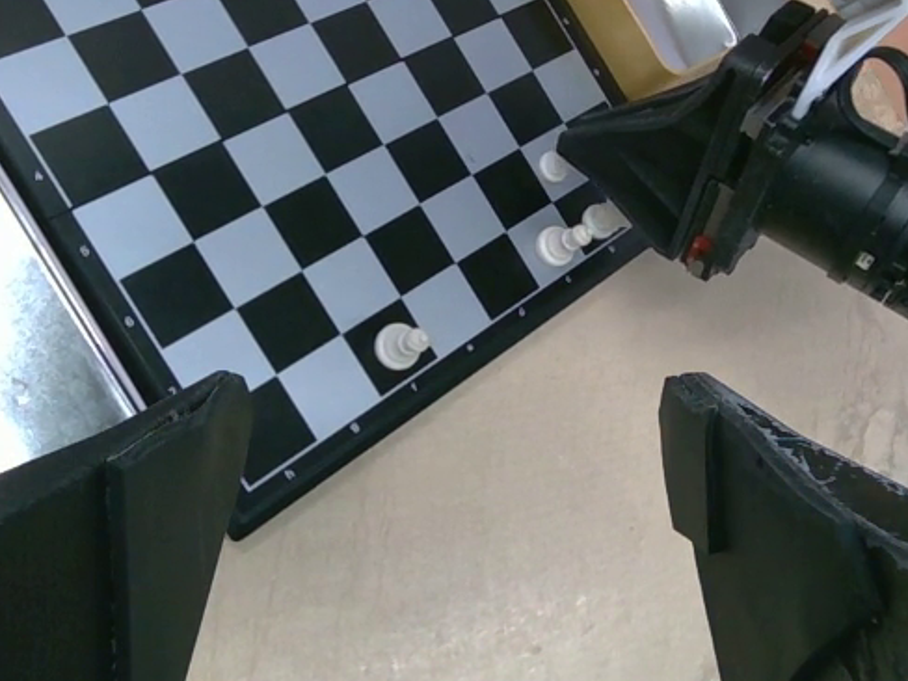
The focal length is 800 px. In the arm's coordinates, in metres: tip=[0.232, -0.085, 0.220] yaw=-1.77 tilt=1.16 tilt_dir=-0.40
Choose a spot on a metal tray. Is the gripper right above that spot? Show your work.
Metal tray: pixel (10, 391)
Spot straight below the gripper: (276, 444)
Gap right in the picture ≈ -0.096 m
Gap up in the picture ≈ 0.016 m
Picture right, in the arm's axes = (cos(yaw), sin(yaw)) = (cos(-1.77), sin(-1.77)) = (-0.198, -0.980)
Picture up, in the arm's axes = (-sin(yaw), cos(yaw)) = (0.980, -0.198)
Move = gap right * picture right + gap up * picture up = -0.096 * (-0.198, -0.980) + 0.016 * (0.980, -0.198) = (0.035, 0.091) m
Goal = tip + move = (0.232, -0.085) + (0.035, 0.091) = (0.267, 0.006) m
Length of the move = sqrt(0.035^2 + 0.091^2) = 0.097 m
Lined up (within 0.02 m)? 0.097 >= 0.02, so no
